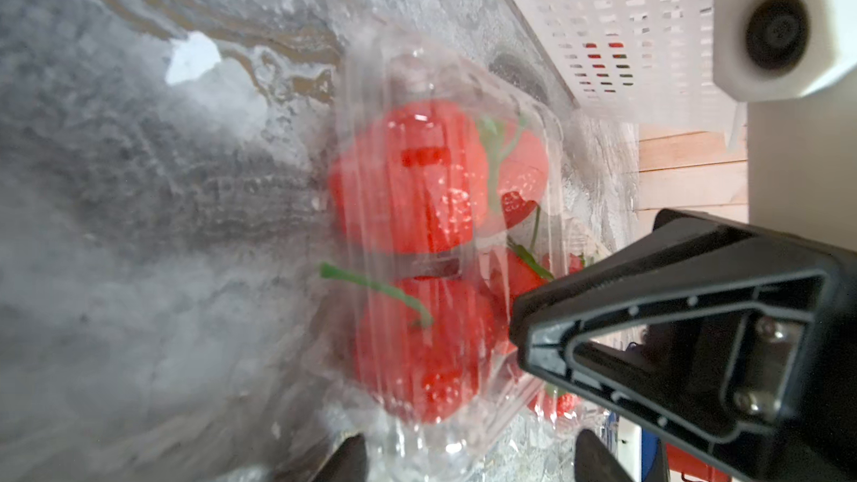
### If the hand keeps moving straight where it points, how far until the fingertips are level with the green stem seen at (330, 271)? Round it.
Close to 2 centimetres.

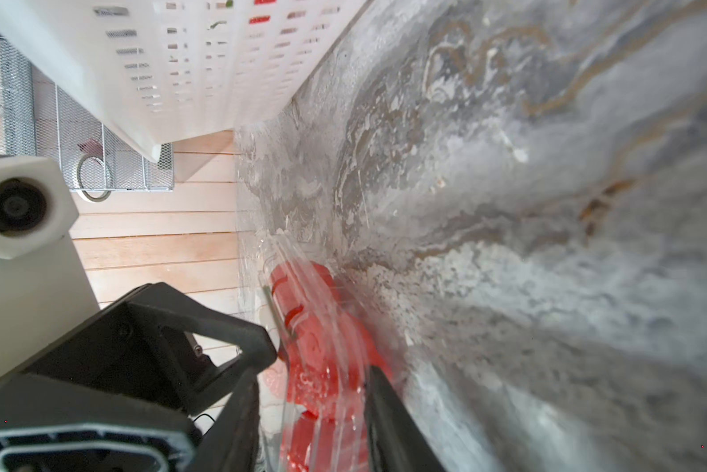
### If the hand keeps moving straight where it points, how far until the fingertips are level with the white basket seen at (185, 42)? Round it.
Close to 6 centimetres.

